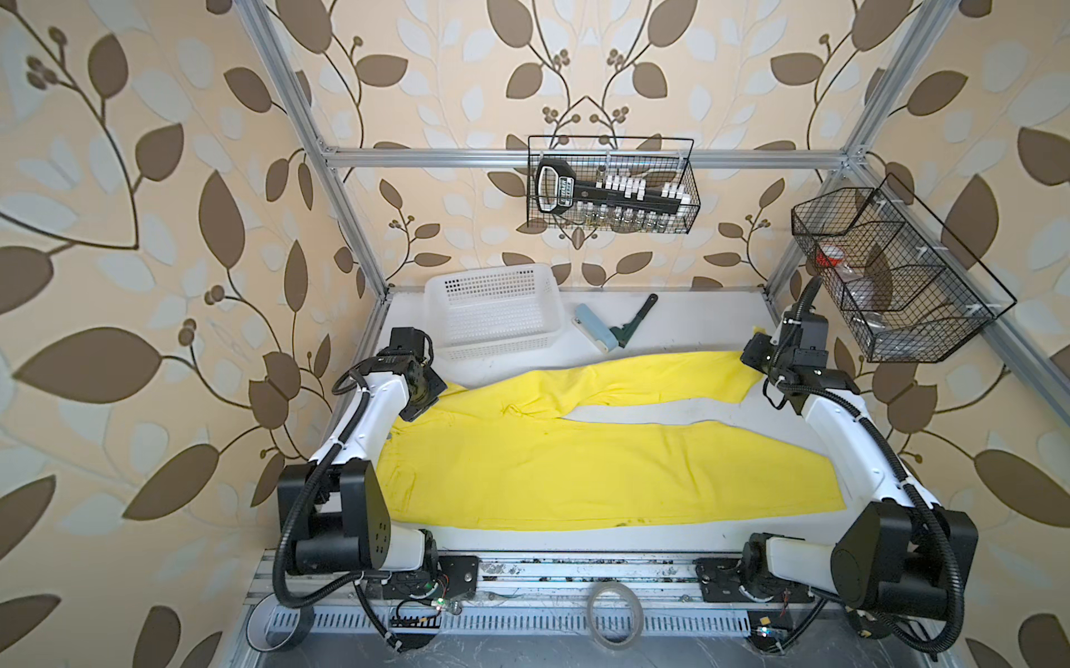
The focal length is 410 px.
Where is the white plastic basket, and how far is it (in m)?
(476, 311), 1.180 m
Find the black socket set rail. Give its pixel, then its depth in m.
(558, 188), 0.865 m
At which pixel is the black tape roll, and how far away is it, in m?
(305, 622), 0.719 m
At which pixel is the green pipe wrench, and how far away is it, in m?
(624, 333), 1.115 m
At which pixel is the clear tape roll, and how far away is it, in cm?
(631, 637), 66.7 cm
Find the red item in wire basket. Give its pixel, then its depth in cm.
(833, 255), 82.2 cm
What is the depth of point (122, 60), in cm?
52.9
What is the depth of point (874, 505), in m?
0.42
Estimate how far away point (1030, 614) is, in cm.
59.6
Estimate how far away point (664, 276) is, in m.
1.24
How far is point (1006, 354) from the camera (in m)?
0.59
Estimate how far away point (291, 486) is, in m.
0.42
